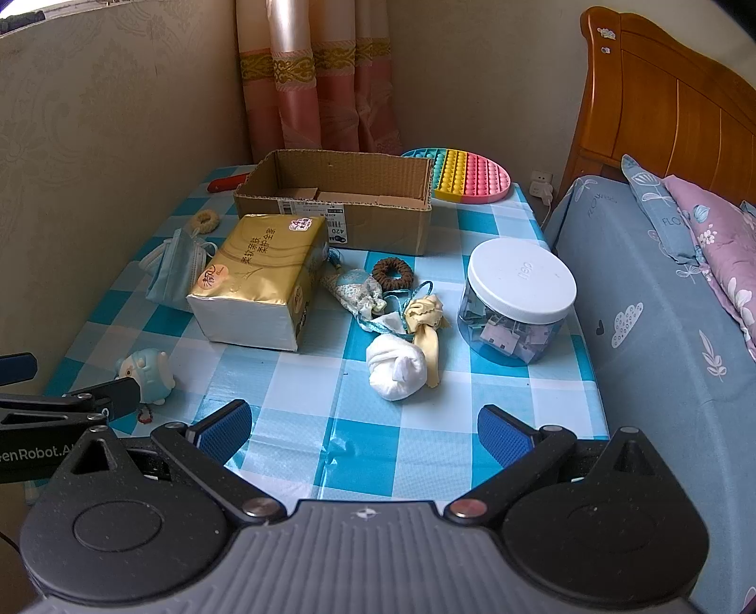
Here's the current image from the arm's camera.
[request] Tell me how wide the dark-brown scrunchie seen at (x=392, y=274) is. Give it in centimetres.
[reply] approximately 4.3 centimetres
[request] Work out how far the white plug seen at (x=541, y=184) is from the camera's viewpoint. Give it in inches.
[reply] approximately 45.1 inches
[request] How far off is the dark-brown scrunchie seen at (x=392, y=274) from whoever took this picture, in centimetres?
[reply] approximately 37.6 centimetres
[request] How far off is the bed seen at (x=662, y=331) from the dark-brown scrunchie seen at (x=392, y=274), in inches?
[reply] approximately 22.5 inches
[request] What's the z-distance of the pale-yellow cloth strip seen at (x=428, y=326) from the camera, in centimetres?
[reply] approximately 30.0 centimetres
